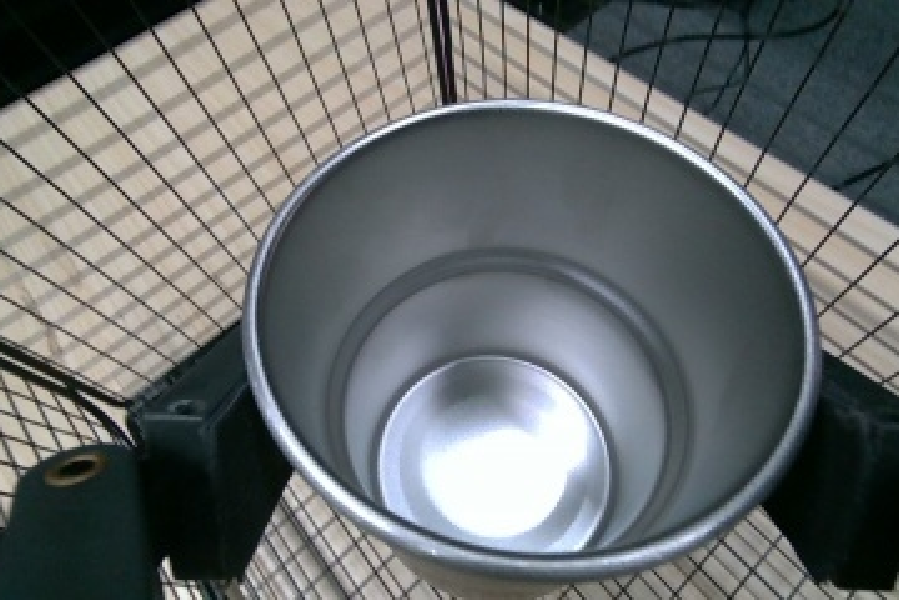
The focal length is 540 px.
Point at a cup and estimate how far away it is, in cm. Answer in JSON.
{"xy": [525, 363], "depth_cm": 13.1}
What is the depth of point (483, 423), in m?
0.127
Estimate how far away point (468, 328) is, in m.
0.124
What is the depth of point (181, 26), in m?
0.382
